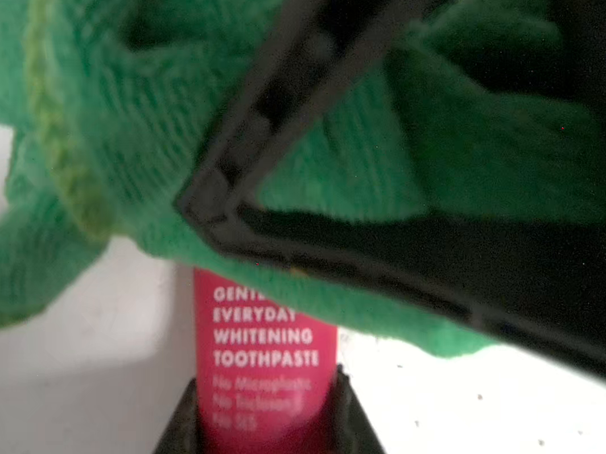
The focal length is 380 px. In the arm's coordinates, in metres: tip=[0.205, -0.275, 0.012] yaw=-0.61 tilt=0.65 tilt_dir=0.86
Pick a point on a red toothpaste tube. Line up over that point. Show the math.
Red toothpaste tube: at (264, 342)
Where the gripper would land: (261, 391)
Offset right in the picture ≈ -0.001 m
Offset up in the picture ≈ 0.014 m
Picture right, in the arm's axes = (cos(yaw), sin(yaw)) = (cos(-0.61), sin(-0.61)) = (0.820, -0.573)
Picture up, in the arm's axes = (-sin(yaw), cos(yaw)) = (0.573, 0.820)
Move = offset right × picture right + offset up × picture up = -0.001 × (0.820, -0.573) + 0.014 × (0.573, 0.820) = (0.007, 0.012) m
Goal = tip + move = (0.205, -0.275) + (0.007, 0.012) = (0.212, -0.263) m
Length of the move = √(0.007² + 0.012²) = 0.014 m
Lined up before the move (within 0.02 m)? 0.014 < 0.02, so yes
